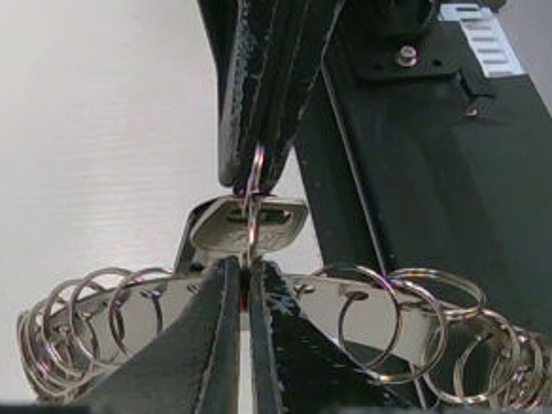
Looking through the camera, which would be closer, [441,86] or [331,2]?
[331,2]

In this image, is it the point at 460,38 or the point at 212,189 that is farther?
the point at 460,38

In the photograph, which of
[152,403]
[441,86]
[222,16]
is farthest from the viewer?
[441,86]

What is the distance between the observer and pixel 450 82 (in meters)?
0.480

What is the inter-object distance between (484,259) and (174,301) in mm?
278

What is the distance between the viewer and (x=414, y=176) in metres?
0.435

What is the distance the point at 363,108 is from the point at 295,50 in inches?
12.55

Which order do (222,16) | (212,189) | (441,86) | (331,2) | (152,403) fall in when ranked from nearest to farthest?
1. (152,403)
2. (331,2)
3. (222,16)
4. (212,189)
5. (441,86)

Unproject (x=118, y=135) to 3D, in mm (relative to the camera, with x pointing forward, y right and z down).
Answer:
(428, -92, -42)

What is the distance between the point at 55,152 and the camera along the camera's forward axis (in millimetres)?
416

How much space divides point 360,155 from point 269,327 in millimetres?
342

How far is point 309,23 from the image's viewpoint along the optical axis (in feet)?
0.472

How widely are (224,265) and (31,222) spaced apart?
27.7cm

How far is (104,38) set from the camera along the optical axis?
47.0 cm

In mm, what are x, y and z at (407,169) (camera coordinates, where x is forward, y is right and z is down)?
(438, 77, -22)

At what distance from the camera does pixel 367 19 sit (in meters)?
0.490

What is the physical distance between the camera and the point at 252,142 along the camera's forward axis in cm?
15.4

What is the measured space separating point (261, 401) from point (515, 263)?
1.165 ft

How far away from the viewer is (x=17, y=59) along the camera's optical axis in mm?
452

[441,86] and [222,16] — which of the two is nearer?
[222,16]

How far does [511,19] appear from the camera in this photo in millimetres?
525

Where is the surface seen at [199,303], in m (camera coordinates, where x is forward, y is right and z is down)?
(0.118, -0.012, 0.015)

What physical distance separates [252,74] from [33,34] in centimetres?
36.1
